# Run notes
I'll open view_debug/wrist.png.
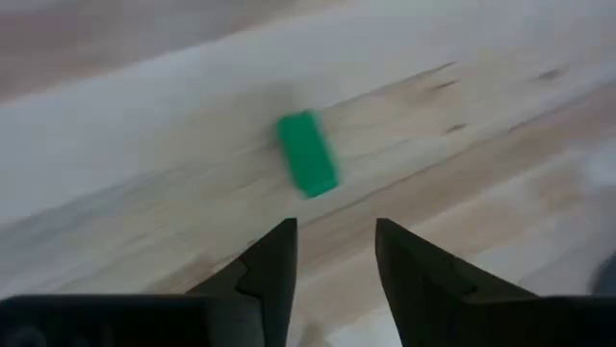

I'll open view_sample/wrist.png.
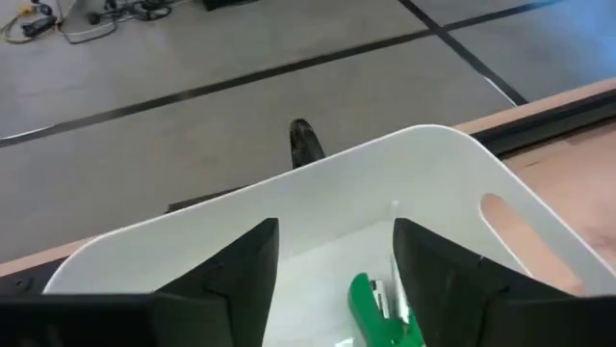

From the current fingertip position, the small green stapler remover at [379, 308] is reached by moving 2.6 centimetres to the right, 6.4 centimetres down and 3.1 centimetres forward.
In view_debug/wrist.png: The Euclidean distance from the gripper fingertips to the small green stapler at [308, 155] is 4.3 centimetres.
